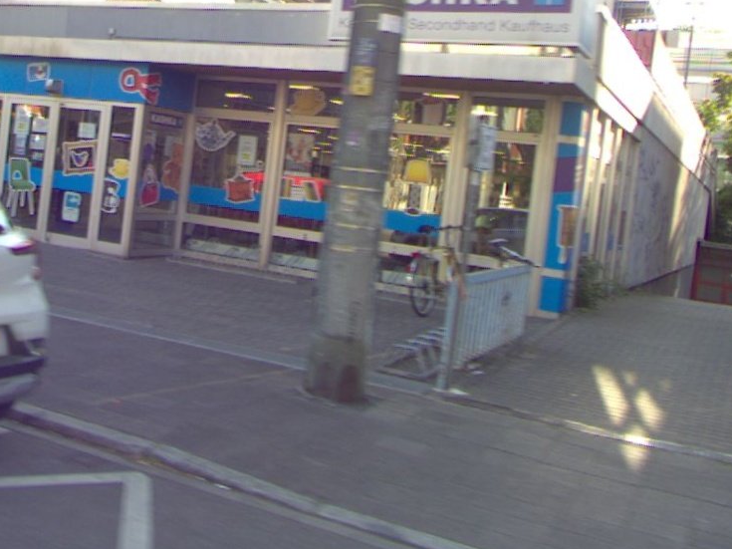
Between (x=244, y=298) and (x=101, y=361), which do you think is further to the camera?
(x=244, y=298)

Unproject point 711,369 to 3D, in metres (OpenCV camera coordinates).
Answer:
(3.42, 0.89, 11.26)

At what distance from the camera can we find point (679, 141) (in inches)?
1064

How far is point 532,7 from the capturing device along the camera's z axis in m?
11.8

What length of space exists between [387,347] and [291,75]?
14.3 ft

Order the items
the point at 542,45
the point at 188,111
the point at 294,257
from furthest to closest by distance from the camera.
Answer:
the point at 294,257 → the point at 188,111 → the point at 542,45

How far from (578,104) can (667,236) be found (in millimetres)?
15041

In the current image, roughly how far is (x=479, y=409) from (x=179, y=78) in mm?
8357

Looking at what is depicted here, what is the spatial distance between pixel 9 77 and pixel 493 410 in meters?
9.88

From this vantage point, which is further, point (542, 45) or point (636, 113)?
point (636, 113)

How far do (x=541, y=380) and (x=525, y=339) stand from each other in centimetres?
221

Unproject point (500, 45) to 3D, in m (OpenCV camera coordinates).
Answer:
(1.51, -2.59, 11.96)

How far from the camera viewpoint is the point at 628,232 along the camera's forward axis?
1942cm

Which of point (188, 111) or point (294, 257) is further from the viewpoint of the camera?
point (294, 257)

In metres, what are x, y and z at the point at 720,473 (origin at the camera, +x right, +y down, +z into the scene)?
(2.21, 1.21, 7.18)

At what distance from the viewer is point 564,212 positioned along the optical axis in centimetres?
1326

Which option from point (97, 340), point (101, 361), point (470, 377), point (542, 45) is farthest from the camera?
point (542, 45)

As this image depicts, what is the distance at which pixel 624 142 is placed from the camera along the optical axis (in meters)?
17.9

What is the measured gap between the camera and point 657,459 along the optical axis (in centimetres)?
736

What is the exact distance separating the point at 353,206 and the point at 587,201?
23.5 ft

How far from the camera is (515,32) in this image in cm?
1191

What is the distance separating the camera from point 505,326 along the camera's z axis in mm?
9951

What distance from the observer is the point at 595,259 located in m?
15.2
